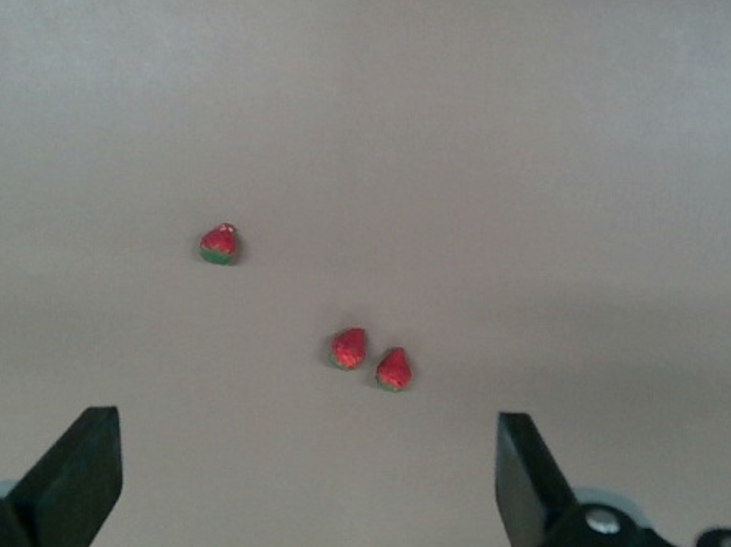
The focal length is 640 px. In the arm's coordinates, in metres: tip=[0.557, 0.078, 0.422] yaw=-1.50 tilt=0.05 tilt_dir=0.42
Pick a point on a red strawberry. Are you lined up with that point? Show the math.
Red strawberry: pixel (349, 344)
Where the gripper would land: (349, 224)
Offset right in the picture ≈ -0.001 m
Offset up in the picture ≈ -0.110 m
Picture right, in the arm's axes = (cos(yaw), sin(yaw)) = (cos(-1.50), sin(-1.50)) = (0.071, -0.997)
Picture up, in the arm's axes = (-sin(yaw), cos(yaw)) = (0.997, 0.071)
Move = offset right · picture right + offset up · picture up = -0.001 · (0.071, -0.997) + (-0.110) · (0.997, 0.071) = (-0.110, -0.007) m
Goal = tip + move = (0.557, 0.078) + (-0.110, -0.007) = (0.447, 0.071) m
Length of the move = √((-0.110)² + (-0.007)²) = 0.110 m
Lined up (within 0.02 m)? 0.110 ≥ 0.02, so no
